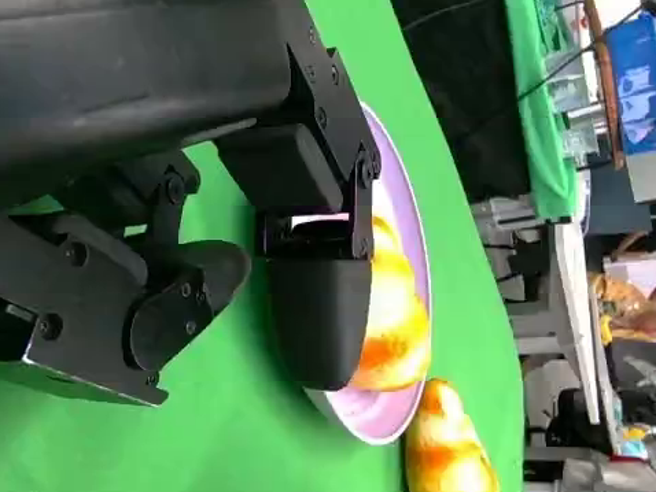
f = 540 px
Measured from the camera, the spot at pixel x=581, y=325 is 125 cm away.
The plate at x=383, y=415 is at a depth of 32 cm.
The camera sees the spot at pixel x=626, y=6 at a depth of 191 cm.
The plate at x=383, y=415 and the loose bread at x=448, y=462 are 7 cm apart.
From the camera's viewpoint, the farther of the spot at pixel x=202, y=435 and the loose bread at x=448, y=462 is the loose bread at x=448, y=462.
